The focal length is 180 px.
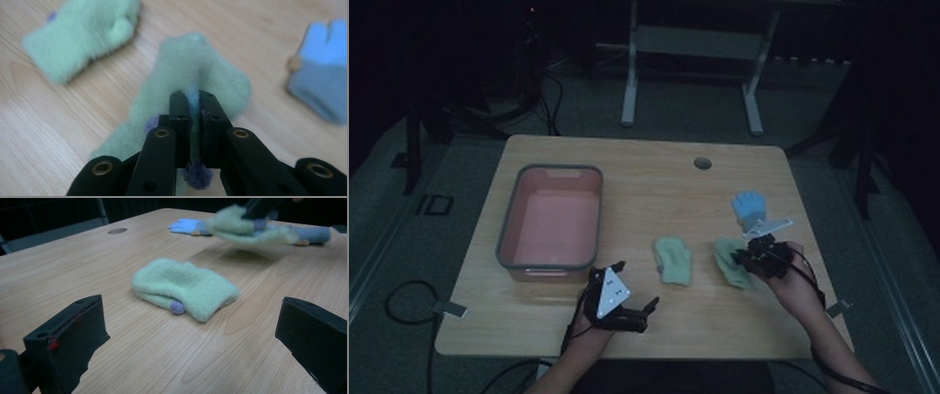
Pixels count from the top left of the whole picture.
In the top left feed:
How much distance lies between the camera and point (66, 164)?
0.14m

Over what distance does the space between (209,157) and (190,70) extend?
4.8 cm

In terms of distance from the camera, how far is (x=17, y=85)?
0.15 m

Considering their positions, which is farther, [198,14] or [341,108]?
[198,14]

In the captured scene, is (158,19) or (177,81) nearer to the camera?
(177,81)

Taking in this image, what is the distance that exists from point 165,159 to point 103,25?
0.14 meters

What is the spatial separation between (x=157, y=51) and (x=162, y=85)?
3.35 inches

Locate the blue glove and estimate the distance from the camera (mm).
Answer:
(323, 77), 166 mm

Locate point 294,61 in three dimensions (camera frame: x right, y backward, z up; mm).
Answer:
(123, -180, 37)

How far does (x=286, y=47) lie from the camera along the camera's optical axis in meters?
0.19

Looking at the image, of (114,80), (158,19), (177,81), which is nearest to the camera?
(177,81)

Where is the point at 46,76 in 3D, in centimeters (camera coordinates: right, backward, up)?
(-11.4, -15.9, 1.9)

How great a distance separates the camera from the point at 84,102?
0.506 feet

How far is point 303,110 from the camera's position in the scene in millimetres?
169

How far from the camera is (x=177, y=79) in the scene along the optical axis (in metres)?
0.10

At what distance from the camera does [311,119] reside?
0.17 metres

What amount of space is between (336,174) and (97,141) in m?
0.14

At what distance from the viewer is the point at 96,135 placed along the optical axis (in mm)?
146
